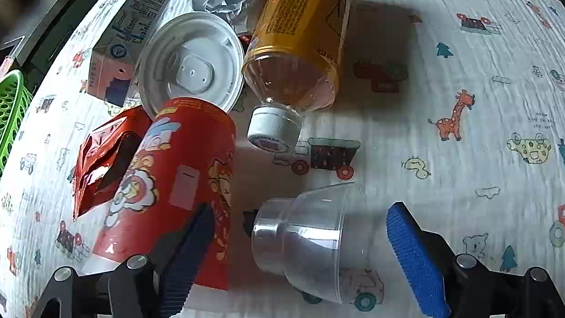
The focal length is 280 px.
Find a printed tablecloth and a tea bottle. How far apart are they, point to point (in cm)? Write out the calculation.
Printed tablecloth: at (480, 79), depth: about 20.1 cm
Tea bottle: at (304, 29), depth: about 16.0 cm
Difference in the image plane: about 15.6 cm
Depth difference = 20.1 - 16.0 = 4.1 cm
Distance = sqrt(difference in the image plane^2 + depth difference^2) = sqrt(15.6^2 + 4.1^2) = 16.1 cm
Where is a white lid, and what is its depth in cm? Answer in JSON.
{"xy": [190, 66], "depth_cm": 20.7}
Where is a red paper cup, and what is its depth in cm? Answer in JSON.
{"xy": [177, 183], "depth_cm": 12.3}
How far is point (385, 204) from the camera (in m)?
0.170
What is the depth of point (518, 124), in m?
0.179
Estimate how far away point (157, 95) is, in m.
0.208
